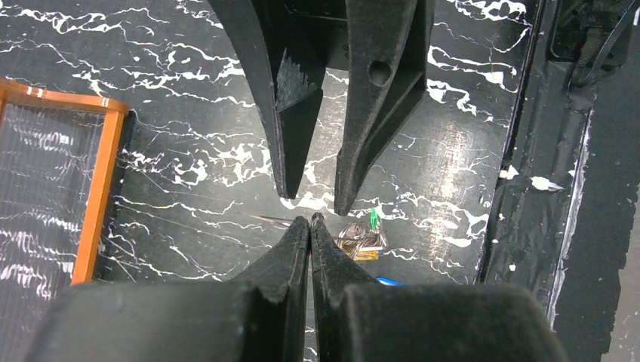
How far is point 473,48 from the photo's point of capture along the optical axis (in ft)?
1.149

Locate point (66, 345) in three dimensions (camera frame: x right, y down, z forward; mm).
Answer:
(-22, 15, 29)

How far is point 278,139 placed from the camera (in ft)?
0.501

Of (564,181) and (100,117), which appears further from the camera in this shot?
(100,117)

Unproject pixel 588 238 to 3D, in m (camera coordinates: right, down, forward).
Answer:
(0.268, 0.053, 0.315)

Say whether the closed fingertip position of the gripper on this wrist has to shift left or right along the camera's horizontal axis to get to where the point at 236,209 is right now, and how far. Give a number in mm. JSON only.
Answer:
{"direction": "left", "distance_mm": 85}

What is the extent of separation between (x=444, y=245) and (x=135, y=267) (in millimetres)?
347

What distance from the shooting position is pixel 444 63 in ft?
1.158

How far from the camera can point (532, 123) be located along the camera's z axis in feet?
1.102

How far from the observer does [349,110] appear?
12.9cm

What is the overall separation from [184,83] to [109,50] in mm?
118

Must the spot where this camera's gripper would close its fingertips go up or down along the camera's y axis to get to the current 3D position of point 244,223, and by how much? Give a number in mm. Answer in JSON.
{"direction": "down", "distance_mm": 26}

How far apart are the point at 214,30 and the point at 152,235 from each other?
0.258 meters

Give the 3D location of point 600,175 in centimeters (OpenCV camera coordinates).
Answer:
(28.3, -0.9, 31.9)

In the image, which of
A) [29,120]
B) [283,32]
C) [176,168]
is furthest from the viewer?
[29,120]

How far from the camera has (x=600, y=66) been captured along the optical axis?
32.5cm

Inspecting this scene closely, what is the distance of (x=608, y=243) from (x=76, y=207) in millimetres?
584

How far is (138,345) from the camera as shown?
0.029 meters

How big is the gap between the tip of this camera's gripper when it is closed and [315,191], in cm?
20.9

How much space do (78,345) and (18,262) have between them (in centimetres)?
51.4

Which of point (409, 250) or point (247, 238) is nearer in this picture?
point (409, 250)

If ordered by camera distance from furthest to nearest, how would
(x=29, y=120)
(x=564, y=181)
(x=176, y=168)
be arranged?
(x=29, y=120) → (x=176, y=168) → (x=564, y=181)

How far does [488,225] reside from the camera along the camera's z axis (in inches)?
13.09

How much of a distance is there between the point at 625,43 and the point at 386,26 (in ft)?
1.241

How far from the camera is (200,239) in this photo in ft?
1.219

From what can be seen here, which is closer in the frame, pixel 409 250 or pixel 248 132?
pixel 409 250

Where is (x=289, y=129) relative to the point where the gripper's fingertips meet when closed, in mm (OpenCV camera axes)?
(-9, -44, 8)
